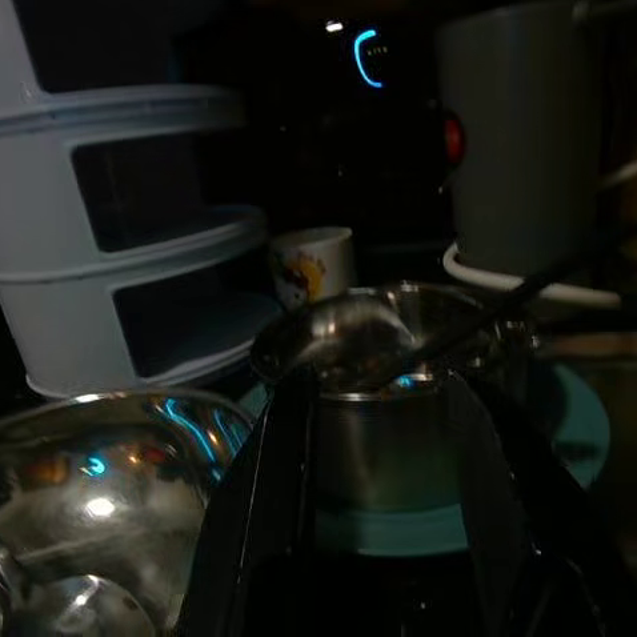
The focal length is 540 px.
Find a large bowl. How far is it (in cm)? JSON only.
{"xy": [93, 484], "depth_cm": 21.2}
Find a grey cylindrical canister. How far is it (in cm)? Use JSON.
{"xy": [517, 64], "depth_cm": 38.1}
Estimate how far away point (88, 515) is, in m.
0.205
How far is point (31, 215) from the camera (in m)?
0.369
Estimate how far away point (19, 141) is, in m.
0.354
